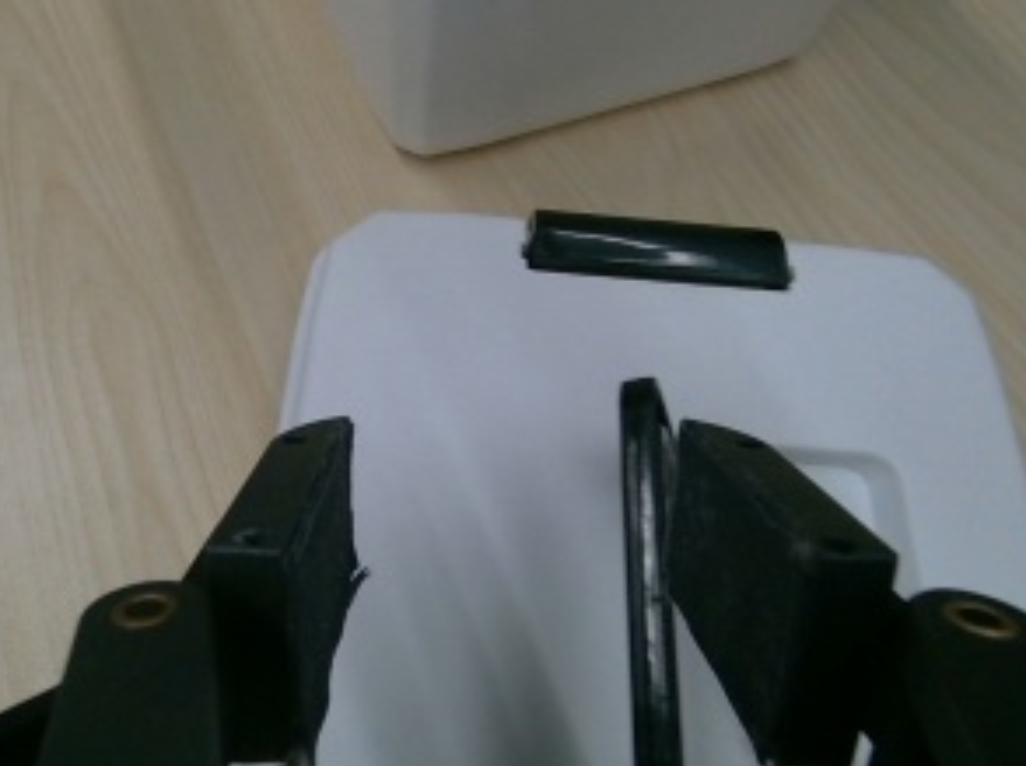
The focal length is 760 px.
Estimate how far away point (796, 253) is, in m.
0.203
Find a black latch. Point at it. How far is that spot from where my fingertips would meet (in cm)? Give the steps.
Where the fingertips would meet: pixel (496, 463), depth: about 11.2 cm
Black latch: pixel (660, 250), depth: about 19.9 cm
Ahead = object depth - fingertip depth = 19.9 - 11.2 = 8.7 cm
Right of the fingertips: about 5.0 cm
Down from the fingertips: about -5.1 cm
Straight-line distance = sqrt(ahead^2 + right^2 + down^2) = sqrt(8.7^2 + 5.0^2 + (-5.1)^2) = 11.3 cm
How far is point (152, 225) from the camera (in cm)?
22.7
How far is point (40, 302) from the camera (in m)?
0.214
